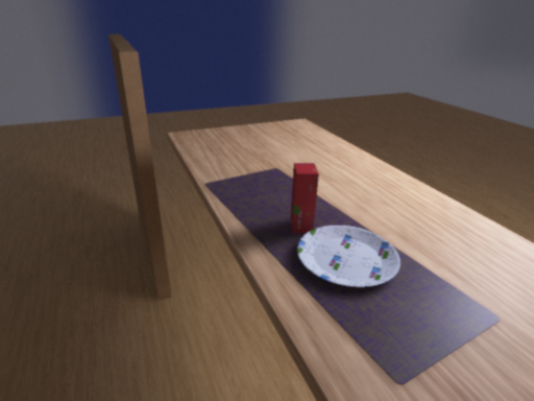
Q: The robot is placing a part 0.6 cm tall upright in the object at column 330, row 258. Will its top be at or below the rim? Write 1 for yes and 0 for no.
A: 1
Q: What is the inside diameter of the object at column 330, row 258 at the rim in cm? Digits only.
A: 17.2
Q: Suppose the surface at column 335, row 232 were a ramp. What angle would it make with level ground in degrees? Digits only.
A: 21
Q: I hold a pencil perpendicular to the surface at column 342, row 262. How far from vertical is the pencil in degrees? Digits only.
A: 0
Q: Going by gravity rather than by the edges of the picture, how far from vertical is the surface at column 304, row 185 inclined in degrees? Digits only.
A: 0
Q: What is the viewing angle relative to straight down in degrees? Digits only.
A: 62
